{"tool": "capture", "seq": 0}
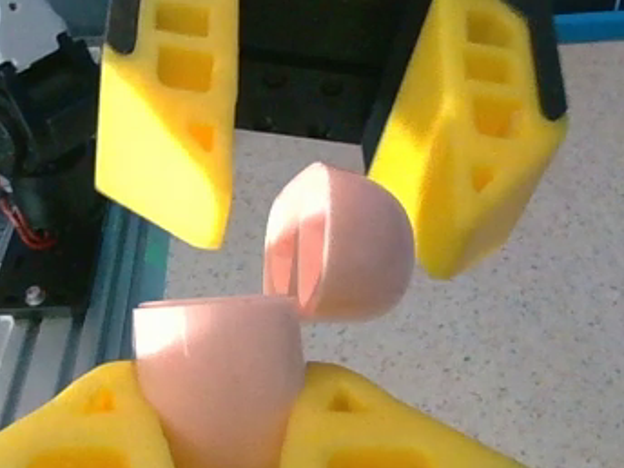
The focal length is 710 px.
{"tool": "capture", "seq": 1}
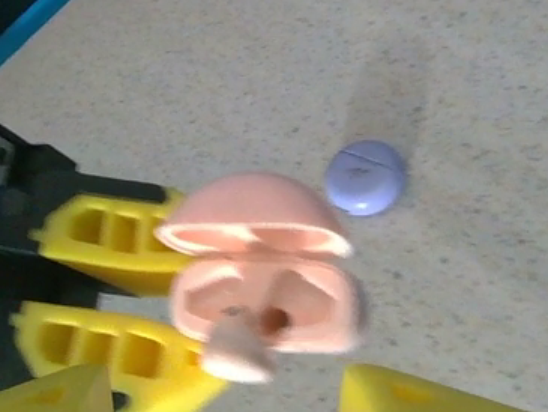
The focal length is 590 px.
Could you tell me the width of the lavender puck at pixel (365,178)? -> Approximately 0.048 metres
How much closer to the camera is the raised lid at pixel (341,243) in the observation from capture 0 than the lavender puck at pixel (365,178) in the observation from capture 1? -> 0.255 metres
